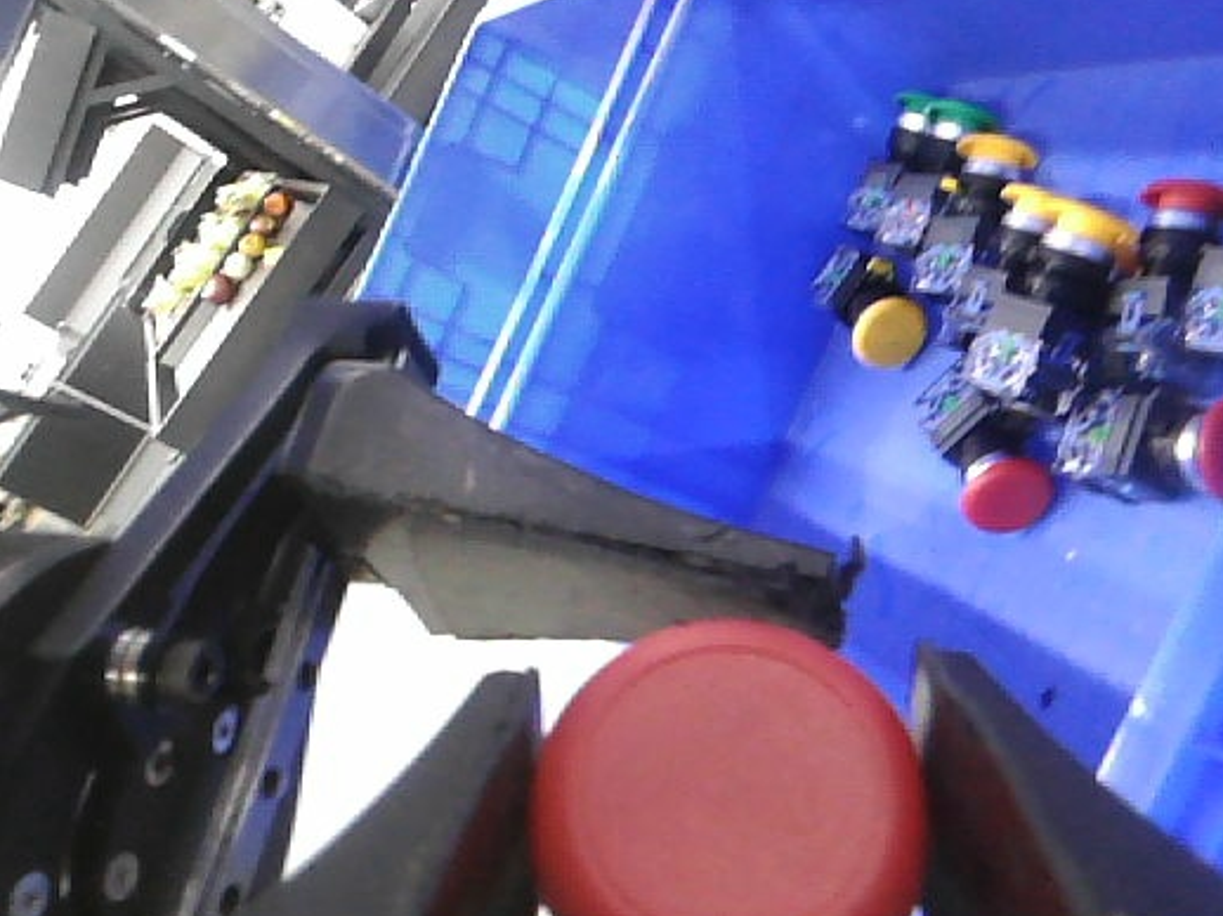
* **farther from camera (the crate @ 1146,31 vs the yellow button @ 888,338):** The yellow button
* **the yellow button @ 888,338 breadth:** 37 mm
